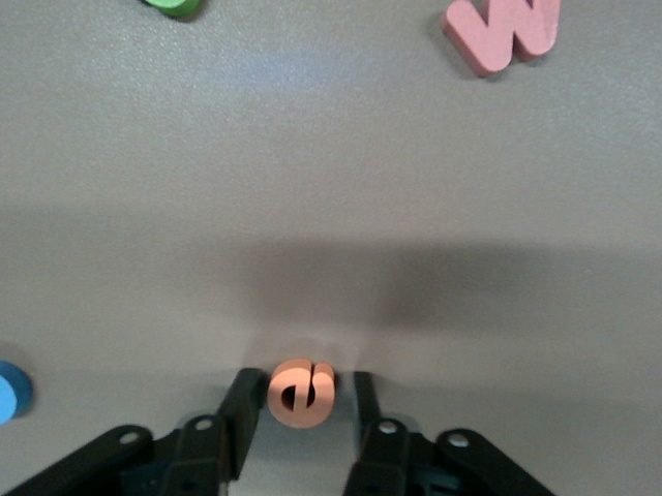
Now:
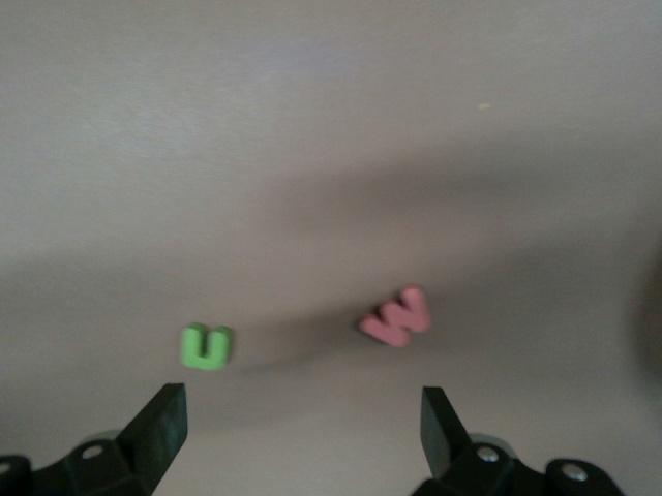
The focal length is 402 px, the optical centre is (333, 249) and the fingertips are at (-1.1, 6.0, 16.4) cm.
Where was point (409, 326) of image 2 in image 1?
[520, 35]
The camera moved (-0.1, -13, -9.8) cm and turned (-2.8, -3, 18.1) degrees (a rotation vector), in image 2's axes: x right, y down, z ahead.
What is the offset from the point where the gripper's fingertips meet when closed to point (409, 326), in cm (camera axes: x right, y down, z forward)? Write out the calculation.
Match in image 1: (520, 35)
Lens distortion: small
With the camera's turn undone = (520, 35) rotated by (2.8, 3, -18.1) degrees = (468, -50)
Shift in y = -50 - 326 = -376 px
Pixels from centre = -50 - 249 = -299 px
Depth = (focal length * move down - pixels from centre * move ahead) / shift = (402 * (-13) - (-299) * (-9.8)) / (-376) = (-5226 - 2930.2) / (-376) = -8156.2 / (-376) = 21.7 cm
Right of the camera = (x - centre x) * depth / focal length = (409 - 333) * 21.7 / 402 = 4.1 cm
Down from the camera = (y - centre y) * depth / focal length = (326 - 249) * 21.7 / 402 = 4.2 cm
Offset = (right, down, depth) - fingertips = (4.1, 4.2, 21.7) - (-1.1, 6.0, 16.4) = (5.2, -1.8, 5.3) cm
Between the fingers? no
